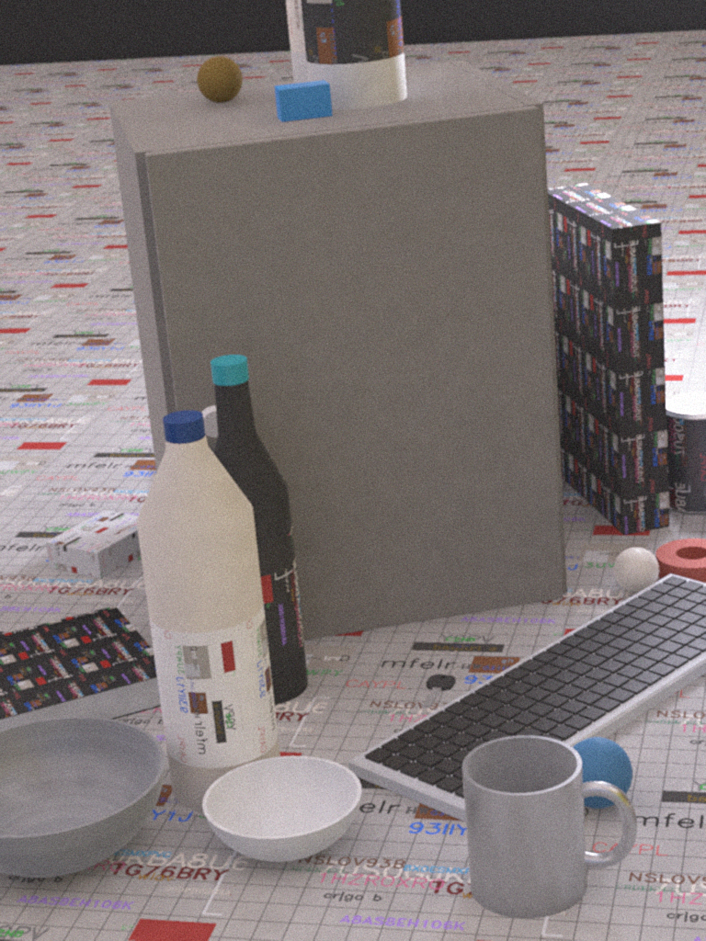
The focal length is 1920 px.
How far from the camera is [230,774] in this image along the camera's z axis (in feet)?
4.81

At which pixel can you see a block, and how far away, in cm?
[303, 101], 166.9 cm

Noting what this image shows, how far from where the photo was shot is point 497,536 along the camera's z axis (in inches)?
69.41

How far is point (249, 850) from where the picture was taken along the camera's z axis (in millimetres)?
1387

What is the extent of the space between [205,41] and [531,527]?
148.34 inches

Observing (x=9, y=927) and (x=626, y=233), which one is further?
(x=626, y=233)

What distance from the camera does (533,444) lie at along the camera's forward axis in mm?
1739

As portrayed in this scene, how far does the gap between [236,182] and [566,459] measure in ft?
1.99

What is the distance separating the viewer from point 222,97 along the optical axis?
177.7 cm

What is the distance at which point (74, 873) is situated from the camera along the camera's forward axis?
1425mm

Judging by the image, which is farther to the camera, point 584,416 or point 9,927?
point 584,416

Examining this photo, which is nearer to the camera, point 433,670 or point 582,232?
point 433,670

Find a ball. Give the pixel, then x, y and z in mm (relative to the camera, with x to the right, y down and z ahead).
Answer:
(220, 79), at (-122, -360, 1765)

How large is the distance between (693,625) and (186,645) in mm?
492

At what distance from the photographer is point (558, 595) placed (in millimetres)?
1796

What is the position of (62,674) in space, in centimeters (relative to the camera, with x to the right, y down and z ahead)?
(-25.3, 17.8, 167.5)

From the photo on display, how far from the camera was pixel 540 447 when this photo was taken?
1.74 meters

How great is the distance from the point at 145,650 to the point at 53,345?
1114mm

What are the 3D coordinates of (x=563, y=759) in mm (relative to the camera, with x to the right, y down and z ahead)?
(148, 204, 1351)
